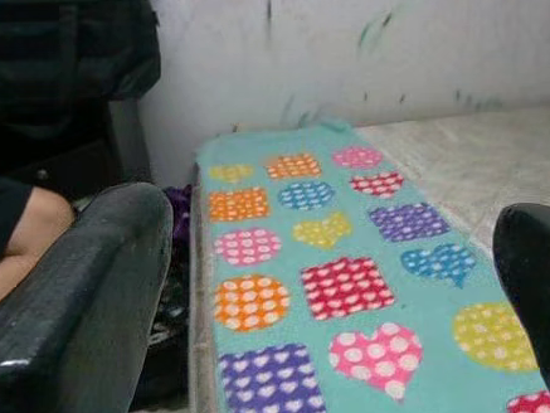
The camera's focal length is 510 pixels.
The distance from the camera to the point at x=147, y=324 is 0.092 metres.
The distance from the point at x=147, y=324 to the point at x=524, y=185 is 1.117 metres.
The distance between the lens and the point at x=481, y=291 is 0.750 metres.
Along the camera's viewing axis, the point at x=344, y=165 is 1.218 metres out.
The range from the camera to the point at x=125, y=73 is 1.013 metres.
